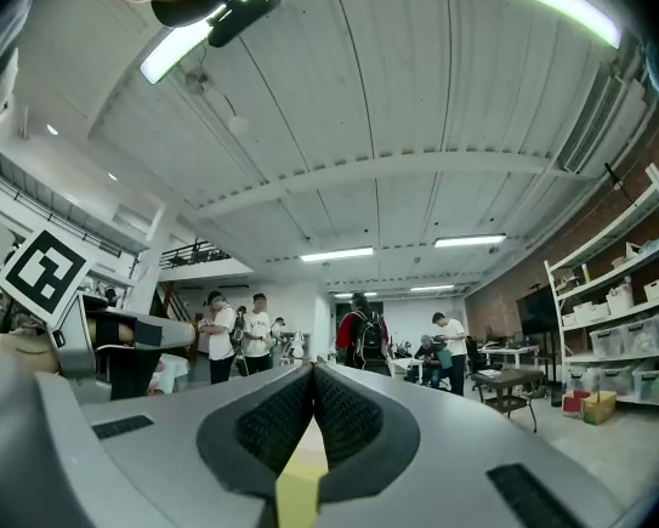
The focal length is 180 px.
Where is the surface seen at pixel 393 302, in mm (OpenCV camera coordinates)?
(2062, 1221, 5609)

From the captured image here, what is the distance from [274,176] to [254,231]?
1.331 m

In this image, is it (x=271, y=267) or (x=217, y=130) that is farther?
(x=271, y=267)

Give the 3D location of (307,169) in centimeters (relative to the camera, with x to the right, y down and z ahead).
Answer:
(-23.7, -108.0, 195.2)

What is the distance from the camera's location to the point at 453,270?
4.320 meters

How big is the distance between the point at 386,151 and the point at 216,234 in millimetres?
2845

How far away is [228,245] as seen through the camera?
309.9cm

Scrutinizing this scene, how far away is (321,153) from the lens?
69.64 inches

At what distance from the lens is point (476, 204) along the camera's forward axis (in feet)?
7.341

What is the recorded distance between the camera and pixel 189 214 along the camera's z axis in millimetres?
2283

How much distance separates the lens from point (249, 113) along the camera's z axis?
4.340 feet

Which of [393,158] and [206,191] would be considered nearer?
[393,158]

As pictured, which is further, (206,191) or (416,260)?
(416,260)

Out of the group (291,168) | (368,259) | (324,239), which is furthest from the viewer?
(368,259)

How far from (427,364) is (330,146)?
11.852 feet

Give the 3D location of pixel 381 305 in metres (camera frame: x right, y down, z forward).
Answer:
(1.677, 1.304, 5.653)

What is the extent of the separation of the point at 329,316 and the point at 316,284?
123.0cm

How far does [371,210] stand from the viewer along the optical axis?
257.2cm

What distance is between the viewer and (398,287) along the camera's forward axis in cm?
507.2

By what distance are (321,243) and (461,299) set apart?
5.175m

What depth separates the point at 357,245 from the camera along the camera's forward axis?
3.452m

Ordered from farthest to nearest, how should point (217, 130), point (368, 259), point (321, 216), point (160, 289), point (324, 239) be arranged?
point (160, 289), point (368, 259), point (324, 239), point (321, 216), point (217, 130)

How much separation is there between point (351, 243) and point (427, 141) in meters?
2.105
